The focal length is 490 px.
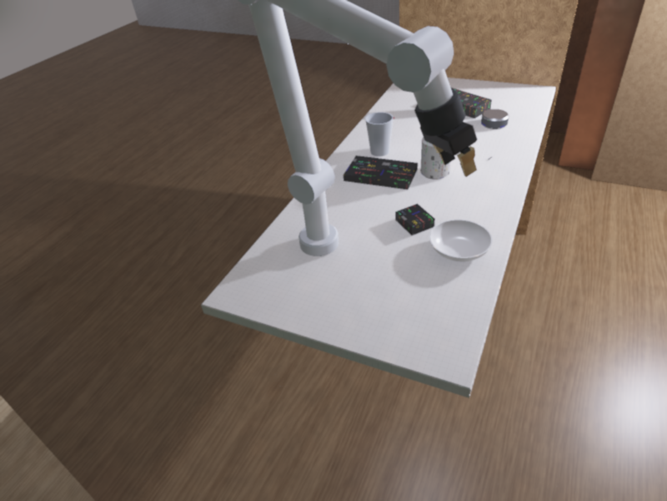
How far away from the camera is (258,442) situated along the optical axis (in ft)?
5.114

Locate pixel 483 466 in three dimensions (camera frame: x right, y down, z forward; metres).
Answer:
(0.441, 0.636, 1.446)

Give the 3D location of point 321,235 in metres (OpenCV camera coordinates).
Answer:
(-0.028, -0.036, 1.151)

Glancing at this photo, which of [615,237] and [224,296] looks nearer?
[224,296]

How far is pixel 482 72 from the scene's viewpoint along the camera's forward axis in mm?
1866

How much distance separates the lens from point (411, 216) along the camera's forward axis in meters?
1.215

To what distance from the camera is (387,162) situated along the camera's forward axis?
4.702 ft

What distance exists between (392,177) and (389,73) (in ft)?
2.093

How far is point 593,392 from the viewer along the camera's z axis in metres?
1.600

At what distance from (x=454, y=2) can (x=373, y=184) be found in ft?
2.813

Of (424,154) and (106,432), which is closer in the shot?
(424,154)

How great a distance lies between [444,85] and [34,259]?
232.2 cm

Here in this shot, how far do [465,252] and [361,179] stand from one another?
15.68 inches

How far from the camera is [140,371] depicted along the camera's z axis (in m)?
1.811

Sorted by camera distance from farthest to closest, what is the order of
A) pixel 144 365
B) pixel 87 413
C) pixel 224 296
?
pixel 144 365 → pixel 87 413 → pixel 224 296

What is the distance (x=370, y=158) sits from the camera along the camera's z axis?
145.9 centimetres

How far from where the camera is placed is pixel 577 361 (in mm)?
1694
